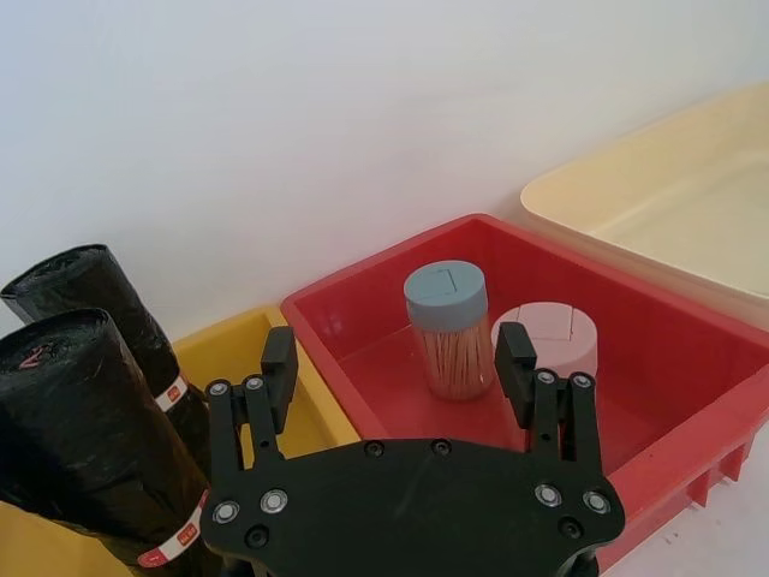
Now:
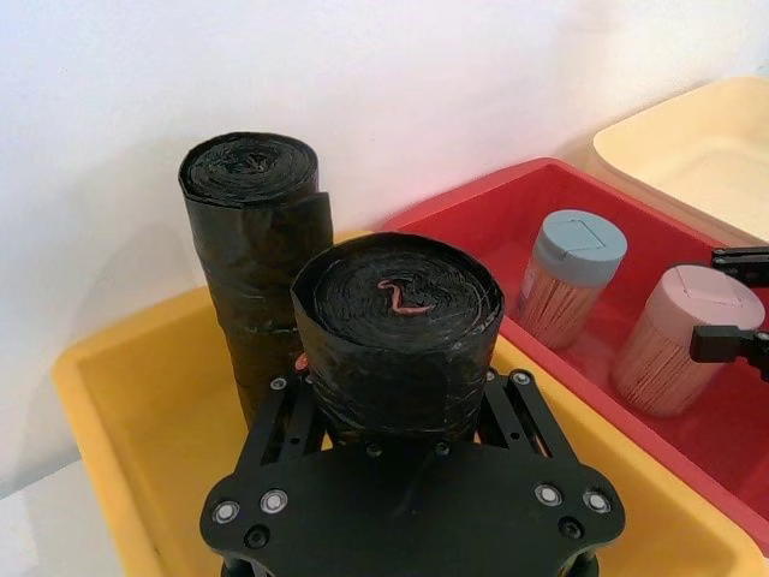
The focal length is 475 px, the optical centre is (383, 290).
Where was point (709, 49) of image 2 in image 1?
[683, 68]
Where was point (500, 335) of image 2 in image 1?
[325, 386]
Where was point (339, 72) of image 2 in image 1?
[188, 190]
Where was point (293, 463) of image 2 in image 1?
on the gripper
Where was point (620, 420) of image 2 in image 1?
hidden
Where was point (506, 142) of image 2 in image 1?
[413, 209]
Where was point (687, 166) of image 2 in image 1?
[696, 189]
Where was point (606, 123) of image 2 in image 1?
[555, 167]
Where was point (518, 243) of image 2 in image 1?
hidden
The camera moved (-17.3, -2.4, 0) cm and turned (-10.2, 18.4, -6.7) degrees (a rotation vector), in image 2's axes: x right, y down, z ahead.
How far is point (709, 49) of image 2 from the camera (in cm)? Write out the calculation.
Same point in image 1: (683, 68)
Lens distortion: small
With the camera's turn undone = (683, 68) rotated by (10.2, -18.4, 6.7) degrees = (543, 25)
Shift in x = 543 - 709 = -166 px
Pixels from centre = 543 - 383 = 160 px
Depth = (focal length · move right - pixels from centre · move ahead) / shift = (475 · (-17.3) - 160 · 0) / (-166) = (-8217.5 - 0) / (-166) = -8217.5 / (-166) = 49.5 cm
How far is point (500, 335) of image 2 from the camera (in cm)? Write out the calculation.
Same point in image 1: (325, 386)
Lens distortion: small
With the camera's turn undone = (325, 386) rotated by (10.2, -18.4, 6.7) degrees = (154, 287)
Shift in x = 154 - 500 = -346 px
Pixels from centre = 154 - 383 = -229 px
Depth = (focal length · move right - pixels from centre · move ahead) / shift = (475 · (-17.3) - (-229) · 0) / (-346) = (-8217.5 - 0) / (-346) = -8217.5 / (-346) = 23.8 cm
